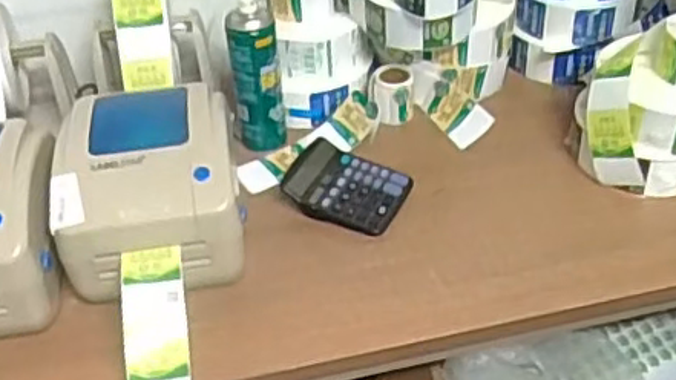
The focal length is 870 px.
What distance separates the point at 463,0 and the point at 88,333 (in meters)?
0.635

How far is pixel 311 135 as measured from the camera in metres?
1.243

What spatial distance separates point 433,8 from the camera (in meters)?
1.142

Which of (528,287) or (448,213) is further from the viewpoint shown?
(448,213)

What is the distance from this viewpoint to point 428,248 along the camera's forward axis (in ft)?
3.513

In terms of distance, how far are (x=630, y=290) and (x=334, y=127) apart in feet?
1.549

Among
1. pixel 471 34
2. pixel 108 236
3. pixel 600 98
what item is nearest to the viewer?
pixel 108 236

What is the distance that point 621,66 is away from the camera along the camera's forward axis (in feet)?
3.613

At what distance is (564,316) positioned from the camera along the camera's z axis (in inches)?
38.83

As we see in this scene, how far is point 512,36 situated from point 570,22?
8.9 centimetres

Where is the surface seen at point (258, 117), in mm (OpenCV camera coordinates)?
(-111, -101, 1213)

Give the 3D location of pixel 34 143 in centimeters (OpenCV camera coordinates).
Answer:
(-34.7, -5.3, 100.3)

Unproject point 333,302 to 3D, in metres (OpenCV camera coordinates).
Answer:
(-0.005, 0.131, 1.008)

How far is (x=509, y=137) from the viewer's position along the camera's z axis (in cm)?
128.3

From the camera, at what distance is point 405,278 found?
102.0cm

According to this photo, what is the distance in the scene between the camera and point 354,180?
1134 millimetres

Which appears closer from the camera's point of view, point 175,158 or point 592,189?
point 175,158

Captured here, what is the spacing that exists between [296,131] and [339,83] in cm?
9.3

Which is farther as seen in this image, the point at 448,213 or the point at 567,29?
the point at 567,29

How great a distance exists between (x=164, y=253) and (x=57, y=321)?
0.173 metres

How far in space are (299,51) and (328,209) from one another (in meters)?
0.275

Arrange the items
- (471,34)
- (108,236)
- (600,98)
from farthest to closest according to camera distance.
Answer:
(471,34) > (600,98) > (108,236)

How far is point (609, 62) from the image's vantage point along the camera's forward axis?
44.12 inches
